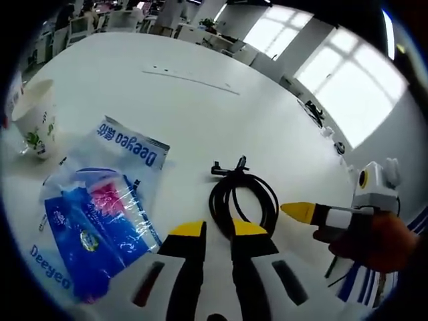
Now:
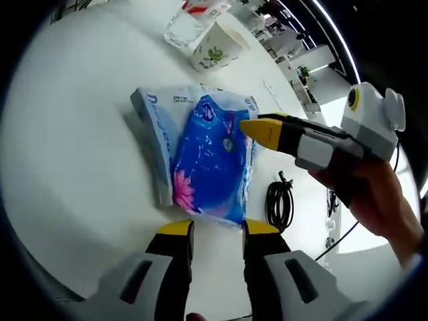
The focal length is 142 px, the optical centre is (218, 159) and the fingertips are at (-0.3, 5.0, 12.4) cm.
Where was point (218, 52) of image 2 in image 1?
[30, 136]
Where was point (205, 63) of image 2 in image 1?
[38, 149]
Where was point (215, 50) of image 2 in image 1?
[28, 137]
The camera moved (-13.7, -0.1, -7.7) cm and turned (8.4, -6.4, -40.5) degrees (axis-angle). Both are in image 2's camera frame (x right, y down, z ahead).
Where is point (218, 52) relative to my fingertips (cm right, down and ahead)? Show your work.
Same point in image 1: (30, 136)
Lens distortion: too large to triangulate
Depth ~ 14.8 cm
Right of the camera ~ 0.0 cm
Down from the camera ~ -14.0 cm
From the fingertips = (right, down, depth) - fingertips = (0.0, -14.0, 14.8) - (-0.3, 5.0, 12.4) = (0.3, -19.0, 2.4) cm
Between the fingers? no
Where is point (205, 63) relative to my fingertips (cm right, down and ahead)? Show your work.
Same point in image 1: (38, 149)
Lens distortion: too large to triangulate
Depth ~ 16.8 cm
Right of the camera ~ -1.8 cm
Down from the camera ~ -13.6 cm
From the fingertips = (right, down, depth) - fingertips = (-1.8, -13.6, 16.8) - (-0.3, 5.0, 12.4) = (-1.5, -18.6, 4.4) cm
Between the fingers? no
